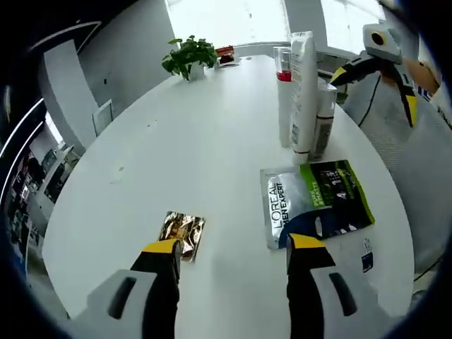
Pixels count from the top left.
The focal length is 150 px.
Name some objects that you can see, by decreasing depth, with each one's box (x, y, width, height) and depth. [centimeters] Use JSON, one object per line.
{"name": "green potted plant", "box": [162, 35, 56, 46], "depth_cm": 70.7}
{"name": "gold foil packet", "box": [158, 211, 48, 51], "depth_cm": 17.9}
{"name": "face mask packet", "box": [261, 160, 113, 89], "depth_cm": 16.4}
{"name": "white bottle", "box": [290, 31, 28, 134], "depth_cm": 14.3}
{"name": "white bottle", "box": [273, 47, 20, 101], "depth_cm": 14.0}
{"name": "white bottle", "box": [309, 82, 28, 79], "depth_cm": 13.2}

